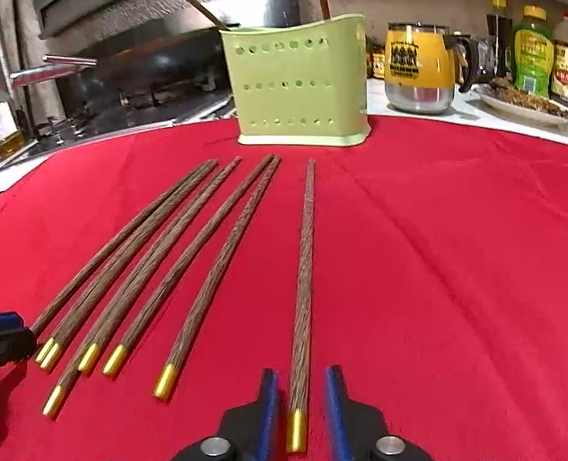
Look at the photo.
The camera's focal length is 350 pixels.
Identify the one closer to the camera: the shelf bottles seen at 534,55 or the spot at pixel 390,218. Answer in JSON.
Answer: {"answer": "spot at pixel 390,218"}
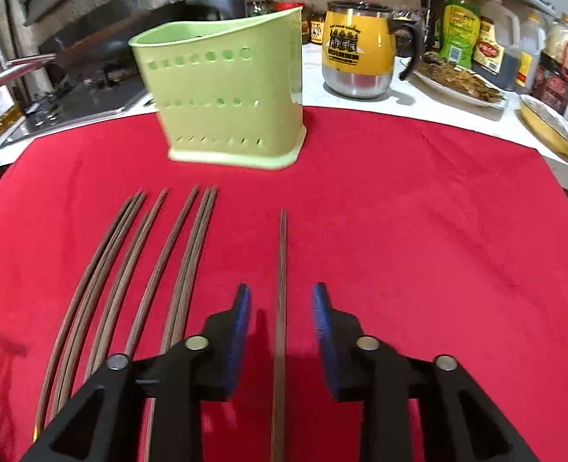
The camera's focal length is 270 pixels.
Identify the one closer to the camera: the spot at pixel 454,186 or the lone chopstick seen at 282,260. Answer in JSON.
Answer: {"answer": "lone chopstick seen at 282,260"}
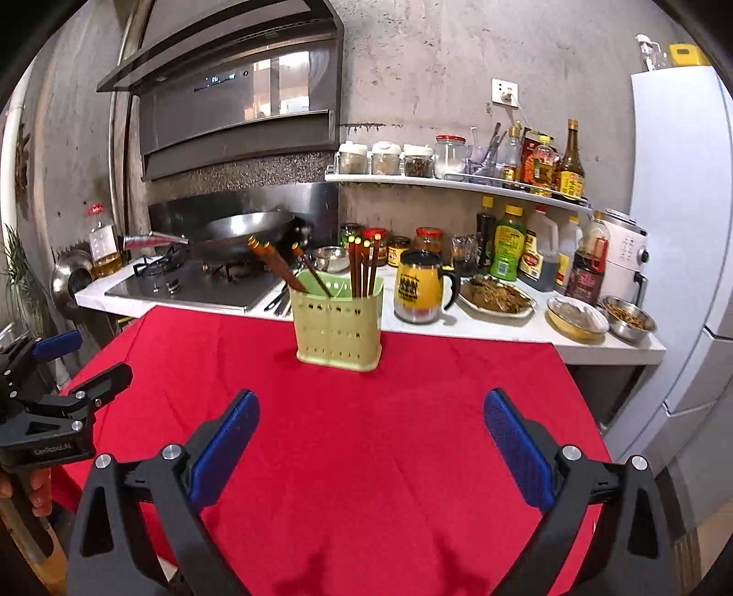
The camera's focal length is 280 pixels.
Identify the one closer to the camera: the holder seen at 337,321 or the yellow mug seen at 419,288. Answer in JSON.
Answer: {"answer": "holder"}
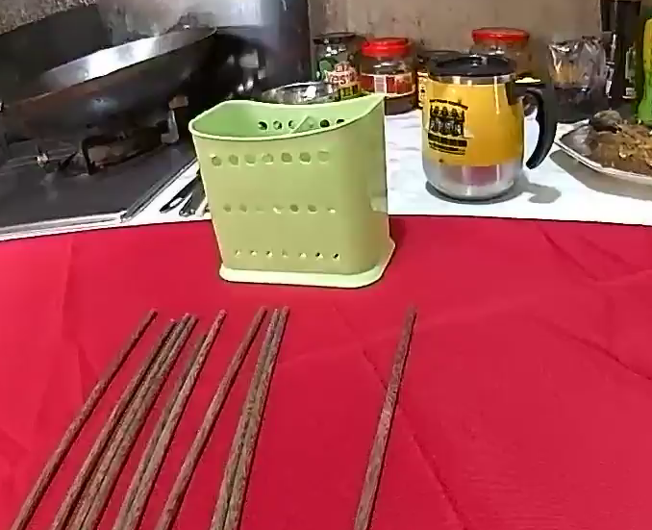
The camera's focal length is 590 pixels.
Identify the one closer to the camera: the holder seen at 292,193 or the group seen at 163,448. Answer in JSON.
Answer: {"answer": "group"}
